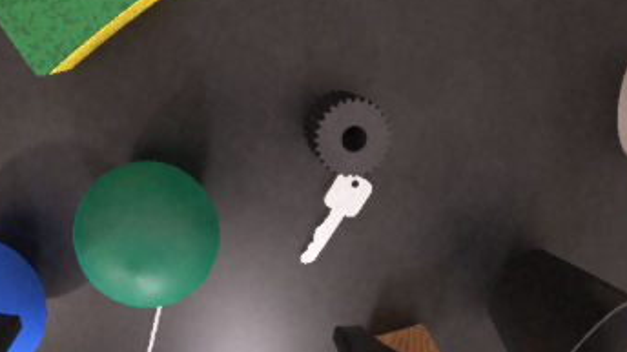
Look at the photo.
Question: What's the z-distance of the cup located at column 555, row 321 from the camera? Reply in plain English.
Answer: The distance from the camera to the cup located at column 555, row 321 is 0.174 m.

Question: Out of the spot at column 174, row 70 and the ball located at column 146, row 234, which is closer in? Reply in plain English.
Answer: Of the spot at column 174, row 70 and the ball located at column 146, row 234, the one in front from the camera's view is the ball located at column 146, row 234.

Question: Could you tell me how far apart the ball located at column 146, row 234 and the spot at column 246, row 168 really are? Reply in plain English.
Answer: Straight-line distance, the ball located at column 146, row 234 to the spot at column 246, row 168: 0.064 m.

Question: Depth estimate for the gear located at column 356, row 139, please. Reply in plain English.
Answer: The gear located at column 356, row 139 has a depth from the camera of 0.166 m.

